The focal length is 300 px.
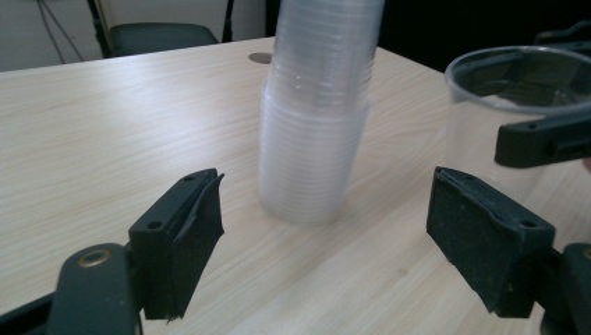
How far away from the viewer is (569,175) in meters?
0.32

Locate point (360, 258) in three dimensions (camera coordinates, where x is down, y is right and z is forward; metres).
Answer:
(0.064, 0.045, 0.211)

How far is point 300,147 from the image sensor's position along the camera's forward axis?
18.4 cm

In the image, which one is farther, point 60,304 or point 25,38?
point 25,38

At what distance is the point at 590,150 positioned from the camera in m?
0.13

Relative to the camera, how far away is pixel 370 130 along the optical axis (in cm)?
34.6

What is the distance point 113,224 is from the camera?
211mm

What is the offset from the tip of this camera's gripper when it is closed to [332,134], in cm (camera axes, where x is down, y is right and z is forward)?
(-2.7, 1.2, 6.6)

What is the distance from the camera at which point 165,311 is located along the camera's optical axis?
68mm

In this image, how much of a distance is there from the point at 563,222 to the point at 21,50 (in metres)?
1.68

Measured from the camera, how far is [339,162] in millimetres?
199

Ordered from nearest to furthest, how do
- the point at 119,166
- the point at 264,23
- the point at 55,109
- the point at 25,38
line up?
the point at 119,166
the point at 55,109
the point at 25,38
the point at 264,23

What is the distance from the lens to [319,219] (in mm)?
228

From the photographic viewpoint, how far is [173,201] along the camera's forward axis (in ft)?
0.25

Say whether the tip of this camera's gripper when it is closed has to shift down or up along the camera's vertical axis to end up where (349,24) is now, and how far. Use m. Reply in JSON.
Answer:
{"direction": "up", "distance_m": 0.077}

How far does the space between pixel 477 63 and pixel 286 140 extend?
0.12 meters

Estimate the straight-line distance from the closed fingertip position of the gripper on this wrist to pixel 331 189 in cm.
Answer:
10.1

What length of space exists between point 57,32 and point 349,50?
148.7 centimetres

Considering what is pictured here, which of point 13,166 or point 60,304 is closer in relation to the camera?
point 60,304

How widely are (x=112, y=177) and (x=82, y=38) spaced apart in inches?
51.85

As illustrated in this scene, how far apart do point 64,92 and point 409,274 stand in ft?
1.29

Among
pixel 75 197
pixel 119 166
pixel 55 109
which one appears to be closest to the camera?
pixel 75 197

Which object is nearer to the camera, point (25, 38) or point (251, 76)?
point (251, 76)

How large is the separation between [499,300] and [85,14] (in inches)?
60.86

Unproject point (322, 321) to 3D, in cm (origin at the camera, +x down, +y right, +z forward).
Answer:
(9.0, 1.6, 17.5)

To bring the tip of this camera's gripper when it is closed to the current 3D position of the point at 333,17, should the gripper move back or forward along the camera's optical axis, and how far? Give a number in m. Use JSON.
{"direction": "forward", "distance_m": 0.030}

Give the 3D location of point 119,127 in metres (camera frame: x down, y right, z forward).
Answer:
(-0.040, -0.174, 0.297)
